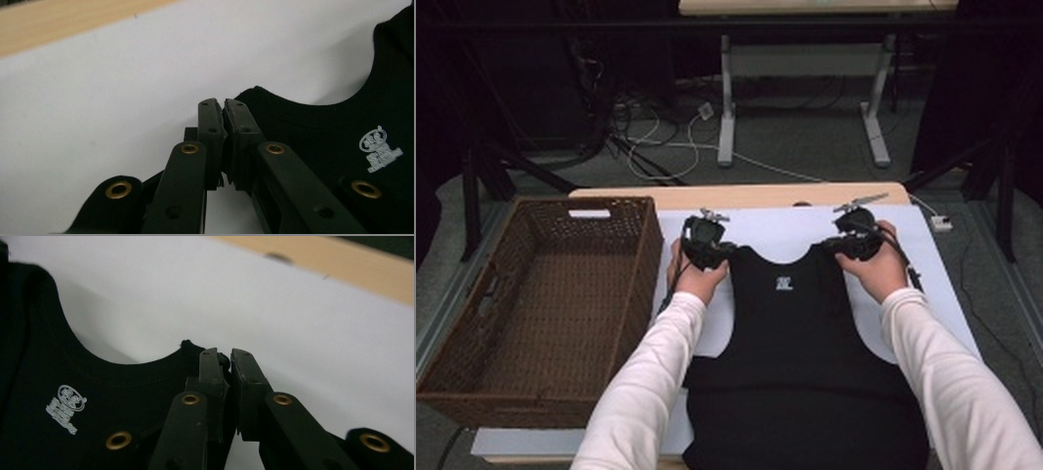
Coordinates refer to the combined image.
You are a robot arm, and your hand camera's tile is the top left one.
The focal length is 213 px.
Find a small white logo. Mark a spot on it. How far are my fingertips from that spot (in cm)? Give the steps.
Where the fingertips would meet: pixel (226, 120), depth ≈ 11.2 cm
Small white logo: pixel (380, 148), depth ≈ 13.1 cm
Forward = object depth - fingertip depth = 13.1 - 11.2 = 1.9 cm
Right of the fingertips ≈ 9.8 cm
Down from the fingertips ≈ 1.8 cm
Distance = √(forward² + right² + down²) = √(1.9² + 9.8² + 1.8²) = 10.1 cm
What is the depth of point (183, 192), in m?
0.056
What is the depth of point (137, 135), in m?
0.155
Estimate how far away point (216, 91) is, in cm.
17.7
